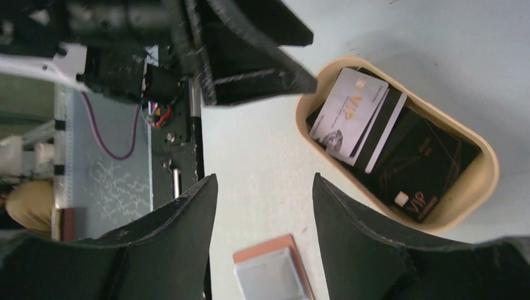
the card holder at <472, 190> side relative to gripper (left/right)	right
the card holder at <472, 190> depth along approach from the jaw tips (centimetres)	3.6
